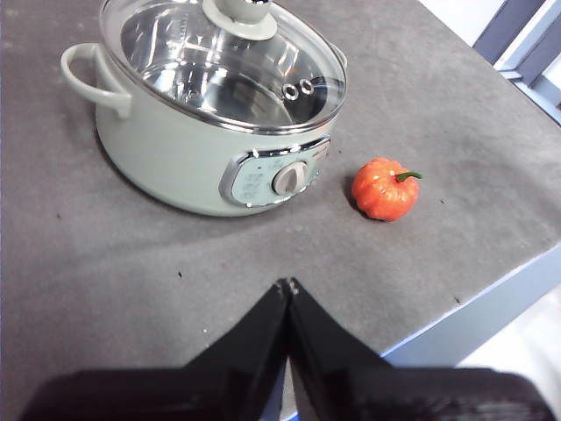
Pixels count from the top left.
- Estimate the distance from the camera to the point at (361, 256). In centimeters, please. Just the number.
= 46
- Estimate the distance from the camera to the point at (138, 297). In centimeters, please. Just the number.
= 35
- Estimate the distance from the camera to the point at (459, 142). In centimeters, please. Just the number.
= 69
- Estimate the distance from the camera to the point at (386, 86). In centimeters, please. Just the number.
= 73
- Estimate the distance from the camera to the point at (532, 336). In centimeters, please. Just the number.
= 47
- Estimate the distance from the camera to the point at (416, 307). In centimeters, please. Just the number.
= 44
